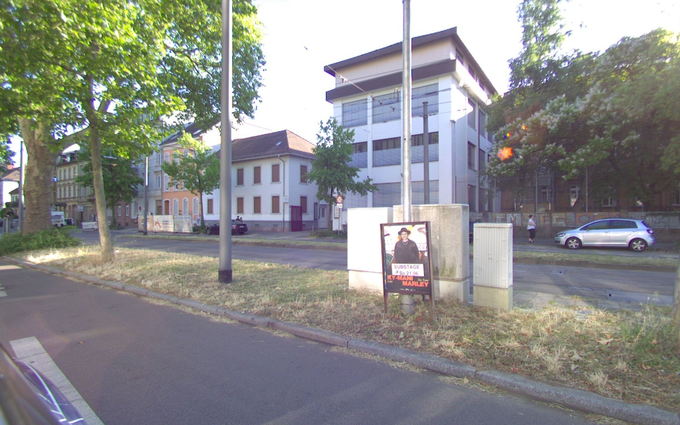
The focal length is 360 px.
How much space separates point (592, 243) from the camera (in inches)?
720

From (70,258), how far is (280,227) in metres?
26.3

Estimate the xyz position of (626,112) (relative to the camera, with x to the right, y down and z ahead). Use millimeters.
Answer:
(14007, -4781, 17873)

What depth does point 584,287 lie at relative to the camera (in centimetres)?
824

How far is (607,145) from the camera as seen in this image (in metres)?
20.6

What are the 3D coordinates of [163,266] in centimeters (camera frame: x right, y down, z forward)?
(-455, 134, 918)

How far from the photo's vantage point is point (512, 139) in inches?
930

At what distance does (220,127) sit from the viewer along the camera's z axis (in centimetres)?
705

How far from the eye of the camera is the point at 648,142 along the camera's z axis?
25.1 m

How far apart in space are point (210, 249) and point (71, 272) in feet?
30.7

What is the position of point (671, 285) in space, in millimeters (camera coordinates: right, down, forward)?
(7412, 1594, 8221)

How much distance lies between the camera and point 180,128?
1131 cm

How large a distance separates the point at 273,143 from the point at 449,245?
38.4 m

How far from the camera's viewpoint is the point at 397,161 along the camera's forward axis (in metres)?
30.2

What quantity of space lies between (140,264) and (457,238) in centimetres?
820

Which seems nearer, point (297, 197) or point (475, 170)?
point (475, 170)

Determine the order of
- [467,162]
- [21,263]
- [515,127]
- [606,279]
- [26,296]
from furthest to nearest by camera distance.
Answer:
[467,162] > [515,127] > [21,263] > [606,279] > [26,296]

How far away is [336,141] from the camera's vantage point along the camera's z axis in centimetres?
2773

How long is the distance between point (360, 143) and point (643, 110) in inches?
761

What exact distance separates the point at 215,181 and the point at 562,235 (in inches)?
1189

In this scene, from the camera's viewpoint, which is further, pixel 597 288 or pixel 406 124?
pixel 597 288

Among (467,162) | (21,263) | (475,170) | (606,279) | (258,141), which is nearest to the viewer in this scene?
(606,279)

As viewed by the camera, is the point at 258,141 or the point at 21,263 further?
the point at 258,141
